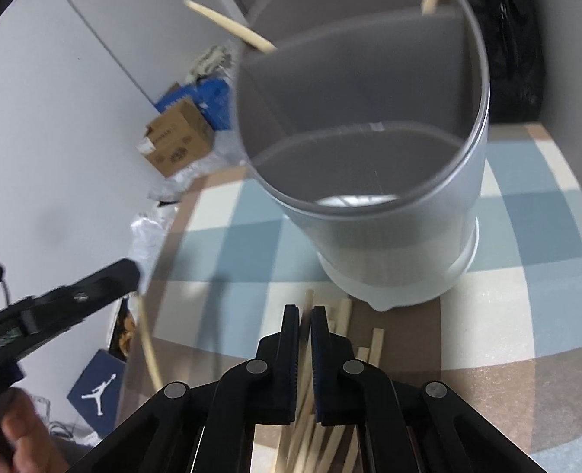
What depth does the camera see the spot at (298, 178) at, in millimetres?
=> 110
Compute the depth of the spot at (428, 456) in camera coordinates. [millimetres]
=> 44
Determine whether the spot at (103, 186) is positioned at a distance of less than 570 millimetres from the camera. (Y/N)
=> N
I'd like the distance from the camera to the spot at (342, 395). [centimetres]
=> 6.8
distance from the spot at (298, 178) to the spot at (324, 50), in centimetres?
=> 6.2
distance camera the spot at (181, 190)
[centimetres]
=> 102.4
